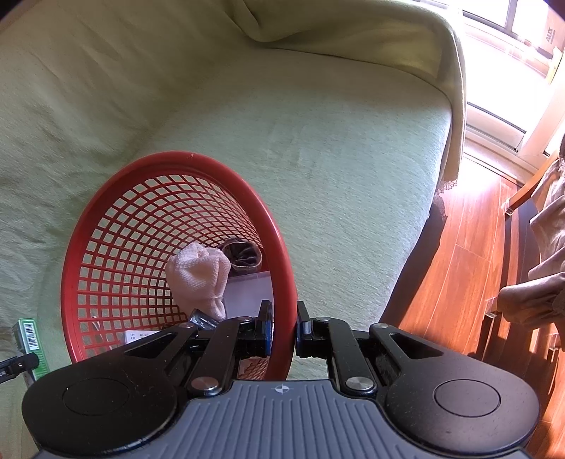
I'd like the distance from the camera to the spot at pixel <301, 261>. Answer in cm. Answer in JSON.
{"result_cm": 34.3}
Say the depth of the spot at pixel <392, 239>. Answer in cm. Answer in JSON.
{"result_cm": 33.9}
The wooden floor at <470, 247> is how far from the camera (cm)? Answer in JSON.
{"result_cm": 73.1}
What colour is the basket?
The basket is red.
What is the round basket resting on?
It is resting on a surface covered with a pale green cloth.
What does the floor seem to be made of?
The floor seems to be made of wood.
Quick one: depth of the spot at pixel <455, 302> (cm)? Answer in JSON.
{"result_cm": 67.8}
